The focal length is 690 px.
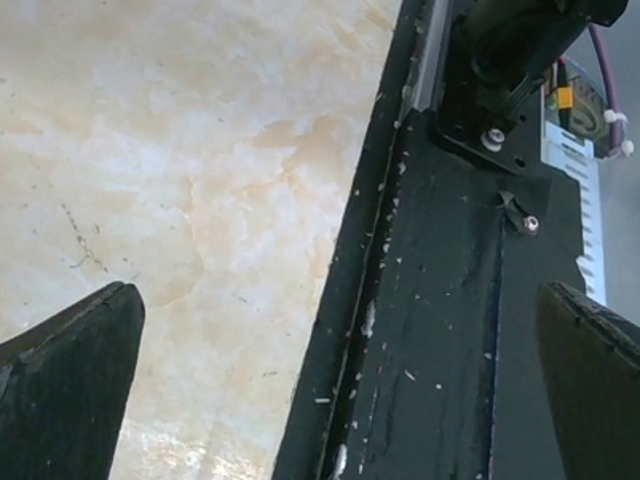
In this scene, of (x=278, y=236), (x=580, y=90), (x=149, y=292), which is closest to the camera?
(x=149, y=292)

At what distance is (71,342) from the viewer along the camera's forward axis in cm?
11.4

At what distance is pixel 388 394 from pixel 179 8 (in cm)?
21.8

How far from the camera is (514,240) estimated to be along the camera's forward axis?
356 millimetres

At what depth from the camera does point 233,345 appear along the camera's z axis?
26.4 centimetres

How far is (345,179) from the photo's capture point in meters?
0.336

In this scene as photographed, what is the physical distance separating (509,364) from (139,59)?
0.721 feet

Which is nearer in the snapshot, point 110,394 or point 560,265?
point 110,394

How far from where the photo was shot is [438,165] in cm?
36.7

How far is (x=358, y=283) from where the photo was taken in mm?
309

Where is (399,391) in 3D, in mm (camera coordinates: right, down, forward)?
(32, 61, 281)

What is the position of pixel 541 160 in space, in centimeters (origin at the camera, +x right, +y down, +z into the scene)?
(13.3, -4.8, 40.8)

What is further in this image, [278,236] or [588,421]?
[278,236]

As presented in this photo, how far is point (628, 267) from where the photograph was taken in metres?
0.388

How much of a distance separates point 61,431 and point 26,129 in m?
0.195

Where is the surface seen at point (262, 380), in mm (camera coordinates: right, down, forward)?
(-21, 52, 261)

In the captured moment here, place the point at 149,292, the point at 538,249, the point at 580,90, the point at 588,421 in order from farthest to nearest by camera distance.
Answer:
the point at 580,90
the point at 538,249
the point at 149,292
the point at 588,421

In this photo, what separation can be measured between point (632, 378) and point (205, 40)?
29.2 cm

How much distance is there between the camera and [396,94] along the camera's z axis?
1.281 ft

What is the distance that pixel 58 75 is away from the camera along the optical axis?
0.295 m

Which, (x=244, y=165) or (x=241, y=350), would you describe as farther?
(x=244, y=165)

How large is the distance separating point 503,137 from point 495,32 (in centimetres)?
6.3

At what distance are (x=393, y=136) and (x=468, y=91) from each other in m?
0.063
